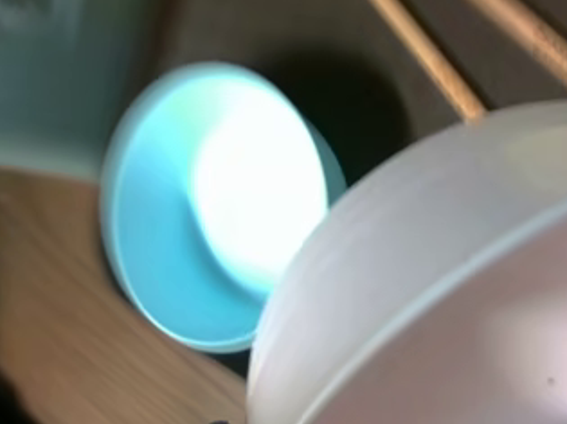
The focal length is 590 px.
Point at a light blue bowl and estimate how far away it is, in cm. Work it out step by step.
Location: (182, 291)
Endpoints: (168, 332), (211, 63)
Apparent size = sqrt((211 - 168)^2 + (332 - 63)^2) = 272 px
Real size: about 12.1 cm
Distance from the camera = focal length * real size / apparent size = 590 * 12.1 / 272 = 26.2 cm
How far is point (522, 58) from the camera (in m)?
0.22
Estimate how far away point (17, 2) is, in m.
0.27
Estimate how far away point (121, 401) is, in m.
0.36
